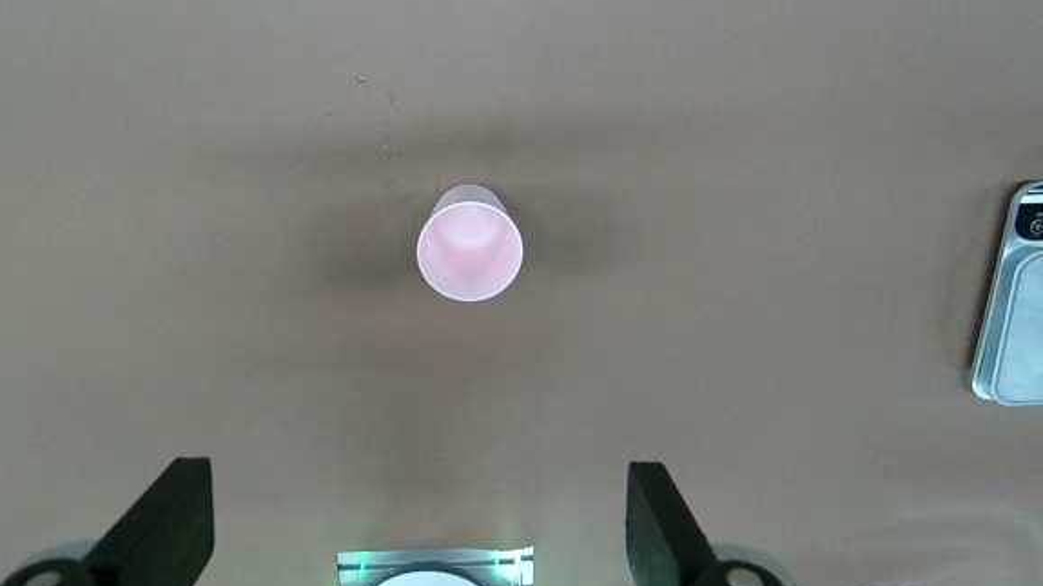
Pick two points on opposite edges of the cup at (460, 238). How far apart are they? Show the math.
True size: about 7.8 cm
Endpoints: (432, 210), (508, 286)
Size in pixels = sqrt((508 - 432)^2 + (286 - 210)^2) = 107 px
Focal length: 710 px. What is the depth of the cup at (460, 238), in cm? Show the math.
Distance = focal length * true size / size in pixels = 710 * 7.8 / 107 = 51.8 cm
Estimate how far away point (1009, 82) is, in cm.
55.3
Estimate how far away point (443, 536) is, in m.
0.692
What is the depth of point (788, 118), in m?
0.560
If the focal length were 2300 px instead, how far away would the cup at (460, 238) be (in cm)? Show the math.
Distance = focal length * true size / size in pixels = 2300 * 7.8 / 107 = 167.7 cm
